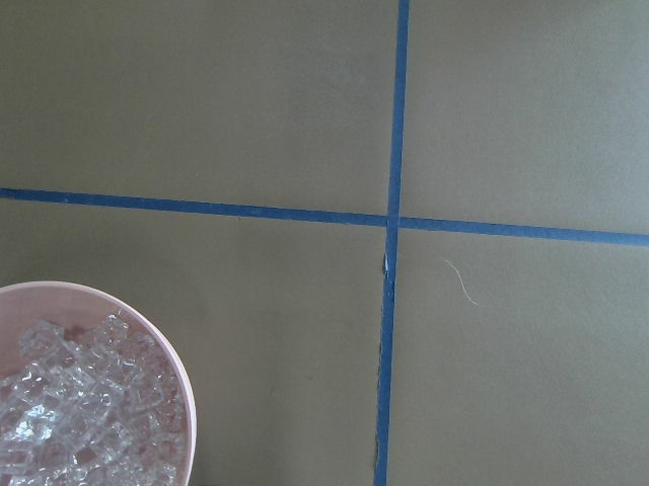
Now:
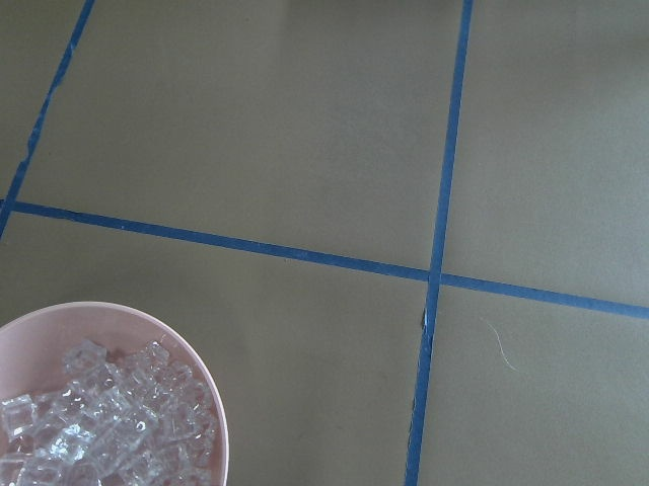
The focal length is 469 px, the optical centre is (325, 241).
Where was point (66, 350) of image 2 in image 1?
[20, 333]
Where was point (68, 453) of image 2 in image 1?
[34, 433]
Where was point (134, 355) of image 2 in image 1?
[92, 331]
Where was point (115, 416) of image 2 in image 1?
[79, 392]
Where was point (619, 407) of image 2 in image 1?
[579, 330]
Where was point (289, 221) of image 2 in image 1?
[240, 178]
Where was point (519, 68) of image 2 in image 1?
out of view
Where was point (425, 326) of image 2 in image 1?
[386, 271]
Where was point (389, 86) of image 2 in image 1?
[332, 24]
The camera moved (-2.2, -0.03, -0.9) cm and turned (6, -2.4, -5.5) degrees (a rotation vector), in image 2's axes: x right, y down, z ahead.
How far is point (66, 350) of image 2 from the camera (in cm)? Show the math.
In image 1: (20, 333)
Lens distortion: small
With the camera's turn undone = (20, 333) rotated by (-6, 2.4, 5.5) degrees = (31, 353)
Parallax in x = 31 - 66 = -35 px
Pixels from centre = 31 - 325 = -294 px
Depth = (focal length * move right - pixels from centre * move ahead) / parallax = (469 * (-2.2) - (-294) * (-0.9)) / (-35) = (-1031.8 - 264.6) / (-35) = -1296.4 / (-35) = 37.0 cm
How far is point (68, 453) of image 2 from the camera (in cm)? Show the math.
In image 1: (34, 433)
Lens distortion: small
With the camera's turn undone = (34, 433) rotated by (-6, 2.4, 5.5) degrees = (28, 458)
Parallax in x = 28 - 68 = -40 px
Pixels from centre = 28 - 325 = -297 px
Depth = (focal length * move right - pixels from centre * move ahead) / parallax = (469 * (-2.2) - (-297) * (-0.9)) / (-40) = (-1031.8 - 267.3) / (-40) = -1299.1 / (-40) = 32.5 cm
